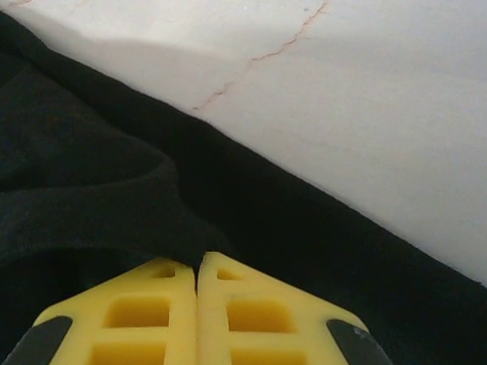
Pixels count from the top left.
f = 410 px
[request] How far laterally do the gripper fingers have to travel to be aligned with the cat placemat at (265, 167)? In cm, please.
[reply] I can't tell, because I don't see any cat placemat.
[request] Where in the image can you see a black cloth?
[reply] (21, 170)
